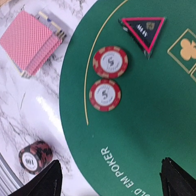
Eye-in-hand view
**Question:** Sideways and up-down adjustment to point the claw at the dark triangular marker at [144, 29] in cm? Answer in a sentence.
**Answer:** Translate 4.4cm right and 9.4cm up.

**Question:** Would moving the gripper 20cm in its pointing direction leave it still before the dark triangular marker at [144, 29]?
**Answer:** No

